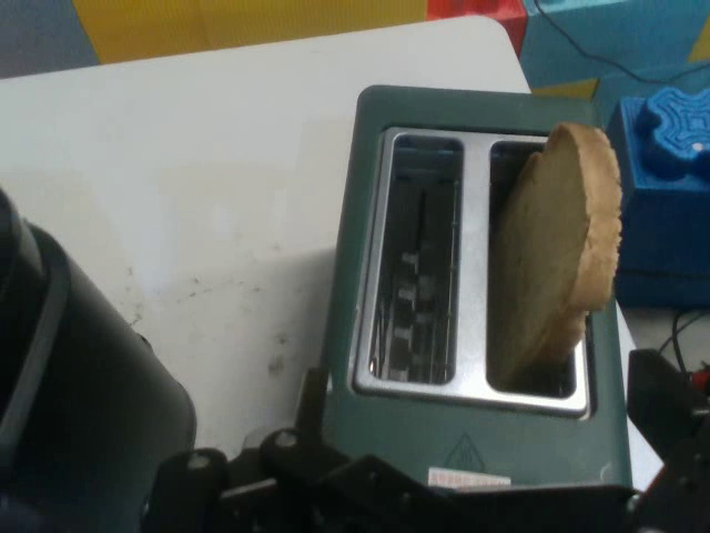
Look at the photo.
### What's the range from the camera to the toast seen at (561, 244)?
27.4 centimetres

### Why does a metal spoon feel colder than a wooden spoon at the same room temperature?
Metal conducts heat away from the hand more quickly than wood does.

### Roughly how far is pixel (528, 192) from the toaster seen at (367, 222) in the actual scene?
8.0 centimetres

### closer one? the toaster seen at (367, 222) / pixel (666, 343)
the toaster seen at (367, 222)

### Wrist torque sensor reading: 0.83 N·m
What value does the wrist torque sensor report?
0.83 N·m

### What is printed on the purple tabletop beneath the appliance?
The tabletop is white rather than purple, and it shows only some dark marks and smudges.

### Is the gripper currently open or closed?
The gripper appears to be open, with its dark fingers spread apart at the lower part of the view.

### In this picture, how far from the camera is pixel (118, 41)?
89.7 centimetres

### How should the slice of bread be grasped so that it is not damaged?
It should be held gently by its faces with light, even pressure to avoid crushing it.

